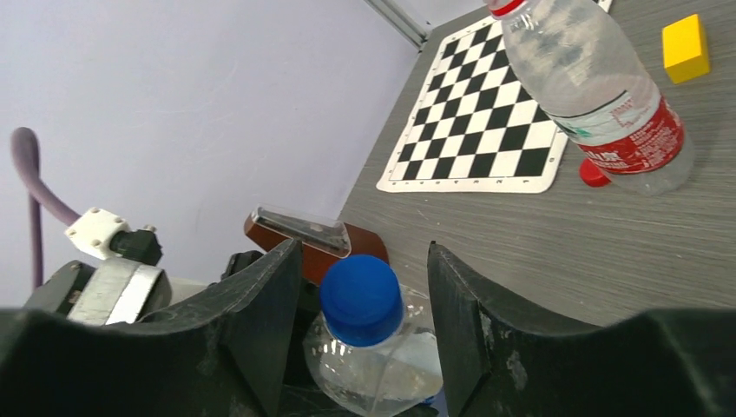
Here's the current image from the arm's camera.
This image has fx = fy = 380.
end effector tip to the bottle seen at x=575, y=64 distance: 17.8 cm.
the yellow block seen at x=683, y=35 left-right relation to gripper: Right.
distance from fingertips to the blue cap seen at x=361, y=301: 2.2 cm.
the yellow block seen at x=683, y=35 along-axis offset from the jaw tips: 24.3 cm.
